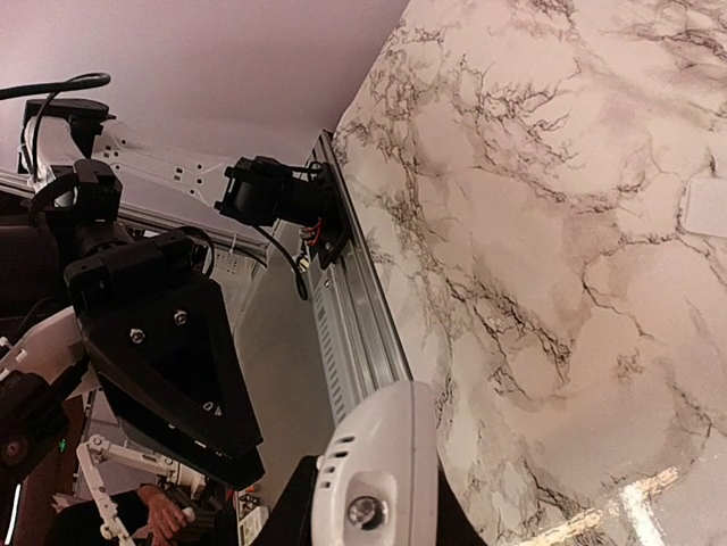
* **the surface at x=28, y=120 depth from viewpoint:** 0.310m.
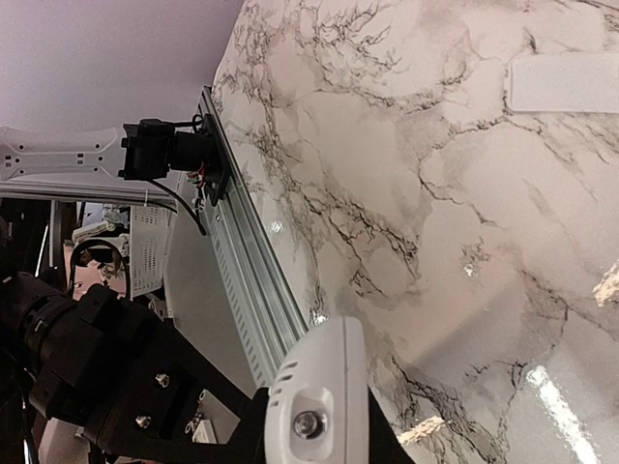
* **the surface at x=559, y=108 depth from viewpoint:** 0.107m.
